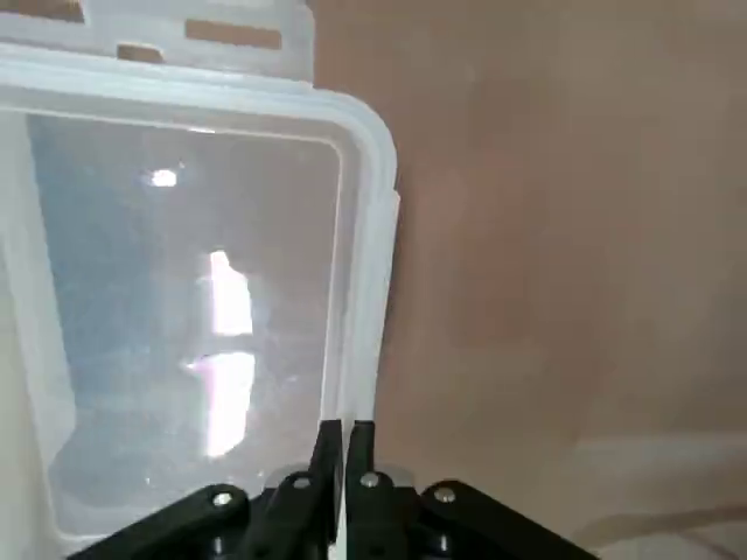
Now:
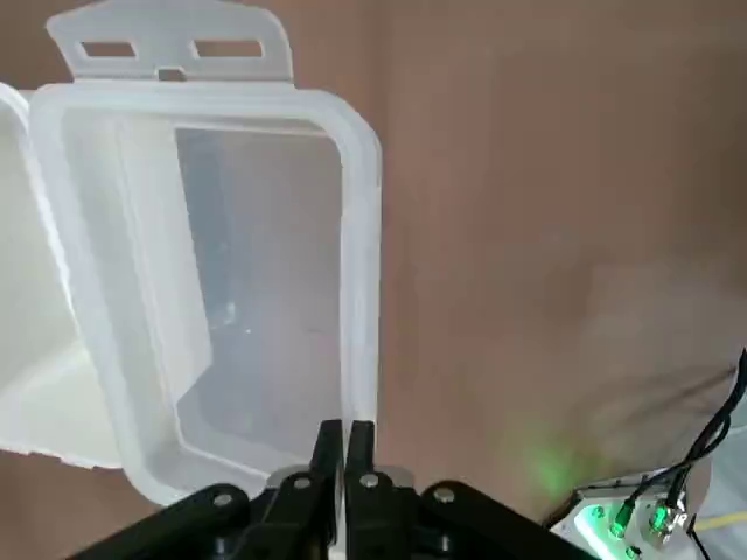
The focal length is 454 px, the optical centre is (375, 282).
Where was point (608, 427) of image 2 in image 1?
out of view
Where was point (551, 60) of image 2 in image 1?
[559, 97]
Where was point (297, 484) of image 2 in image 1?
on the gripper
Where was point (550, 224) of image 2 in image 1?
[538, 320]
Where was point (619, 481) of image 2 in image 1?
out of view
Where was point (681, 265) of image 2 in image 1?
[708, 385]
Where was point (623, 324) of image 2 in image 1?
[625, 454]
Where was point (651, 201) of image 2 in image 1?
[678, 301]
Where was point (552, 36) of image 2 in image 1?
[563, 65]
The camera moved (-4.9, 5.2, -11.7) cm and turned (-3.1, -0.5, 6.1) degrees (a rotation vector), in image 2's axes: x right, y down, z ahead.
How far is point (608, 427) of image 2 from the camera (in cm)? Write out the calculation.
Match in image 1: out of view, so can't triangulate
Estimated depth: about 54.6 cm
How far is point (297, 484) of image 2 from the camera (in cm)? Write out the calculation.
Match in image 1: it moves with the camera, so can't triangulate
Estimated depth: about 10.6 cm
